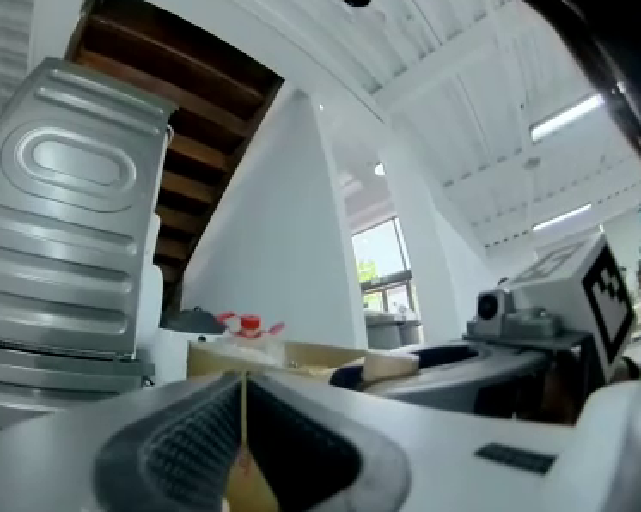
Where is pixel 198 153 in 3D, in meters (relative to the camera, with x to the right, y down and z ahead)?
(-0.776, -0.685, 1.496)

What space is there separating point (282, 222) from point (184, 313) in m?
0.74

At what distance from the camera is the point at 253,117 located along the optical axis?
5.190 feet

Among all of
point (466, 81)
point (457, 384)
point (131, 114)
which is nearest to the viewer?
point (457, 384)

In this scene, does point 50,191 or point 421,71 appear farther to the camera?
point 421,71

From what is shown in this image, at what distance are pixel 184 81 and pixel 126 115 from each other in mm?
933

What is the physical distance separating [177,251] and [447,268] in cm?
198.1

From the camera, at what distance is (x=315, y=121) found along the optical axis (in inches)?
56.69

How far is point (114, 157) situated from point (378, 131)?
6.190ft

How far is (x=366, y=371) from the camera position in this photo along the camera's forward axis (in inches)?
5.39

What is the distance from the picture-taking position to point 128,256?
496 millimetres

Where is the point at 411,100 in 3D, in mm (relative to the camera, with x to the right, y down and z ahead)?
(715, -1110, 1763)

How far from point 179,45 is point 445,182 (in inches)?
129.82

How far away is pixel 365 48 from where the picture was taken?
1.52 metres

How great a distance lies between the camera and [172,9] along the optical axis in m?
0.80

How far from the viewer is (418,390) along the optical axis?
112mm

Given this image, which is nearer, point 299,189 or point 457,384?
point 457,384

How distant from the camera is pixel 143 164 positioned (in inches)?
22.82

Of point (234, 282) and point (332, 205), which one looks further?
point (234, 282)

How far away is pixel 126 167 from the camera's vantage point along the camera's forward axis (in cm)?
53.6

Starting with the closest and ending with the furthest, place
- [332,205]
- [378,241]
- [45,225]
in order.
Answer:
[45,225] → [332,205] → [378,241]

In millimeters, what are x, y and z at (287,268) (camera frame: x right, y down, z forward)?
(-170, 69, 1371)

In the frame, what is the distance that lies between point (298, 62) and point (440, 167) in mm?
2285
